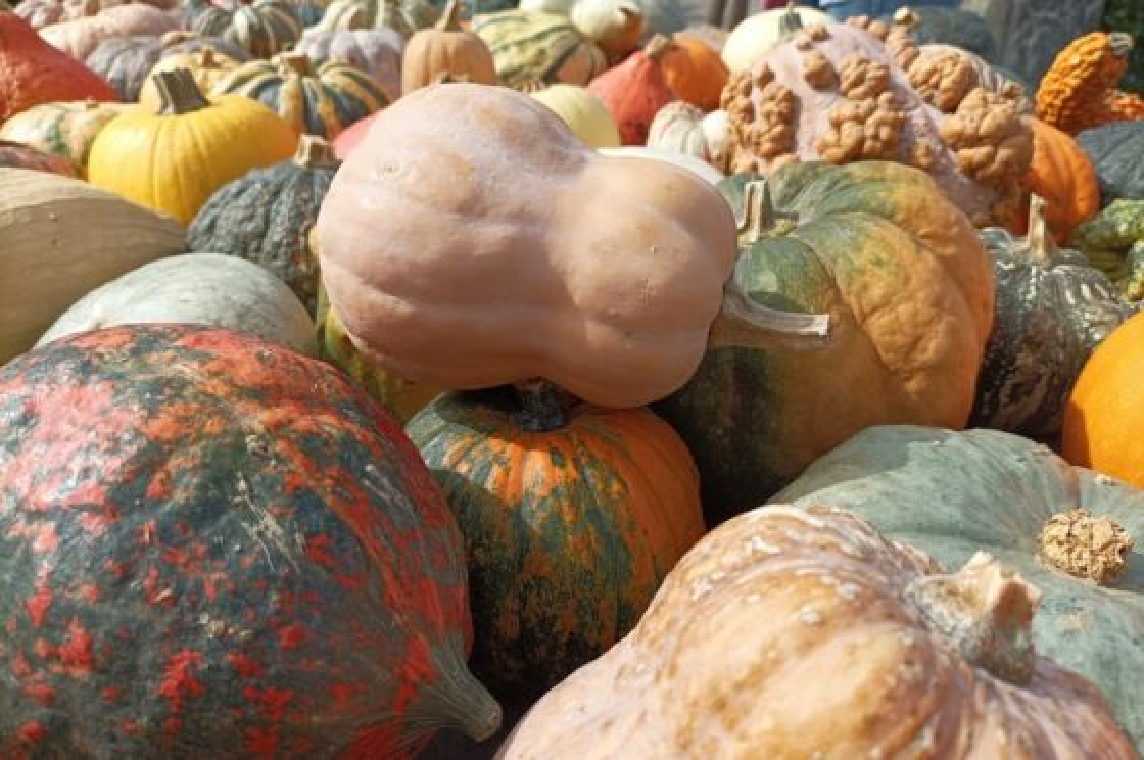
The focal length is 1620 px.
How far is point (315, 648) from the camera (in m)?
0.77
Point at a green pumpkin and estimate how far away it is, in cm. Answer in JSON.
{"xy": [869, 305], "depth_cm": 99.2}
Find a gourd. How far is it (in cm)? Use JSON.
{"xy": [521, 252], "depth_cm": 88.7}
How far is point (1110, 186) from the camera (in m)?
1.48
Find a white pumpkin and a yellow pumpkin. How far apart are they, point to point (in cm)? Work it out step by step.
White pumpkin: pixel (197, 301), depth ≈ 104.1 cm
Yellow pumpkin: pixel (186, 146), depth ≈ 136.4 cm
Gap across the image ≈ 16.9 cm
Depth gap = 136.4 - 104.1 = 32.3 cm
Straight-line distance = √(gap across the image² + depth gap²) = √(16.9² + 32.3²) = 36.5 cm
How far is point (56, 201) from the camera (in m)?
1.12
